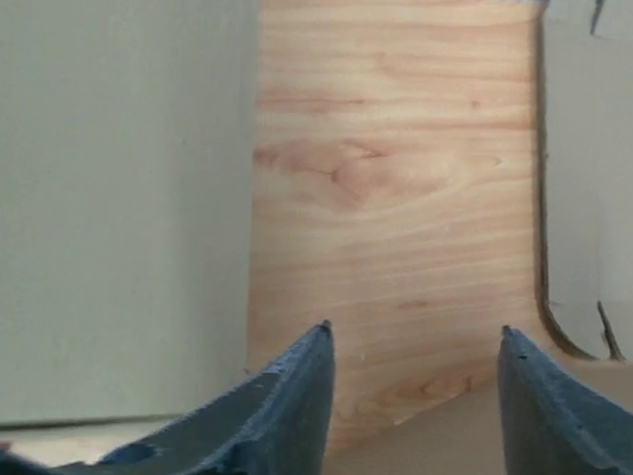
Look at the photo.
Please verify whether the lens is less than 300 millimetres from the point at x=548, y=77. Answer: nope
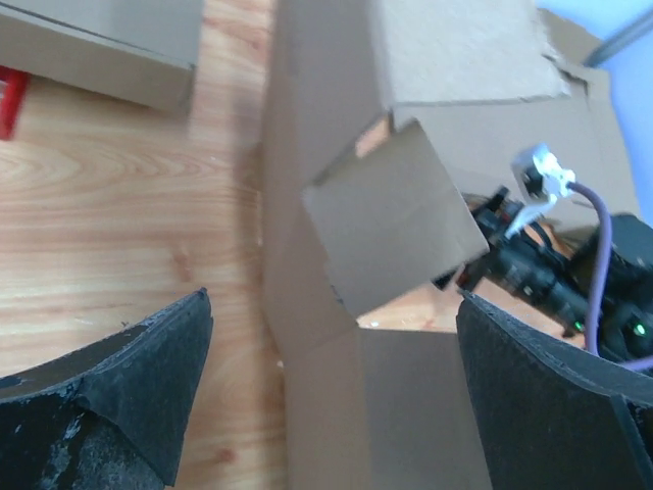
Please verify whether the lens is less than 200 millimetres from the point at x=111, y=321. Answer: nope
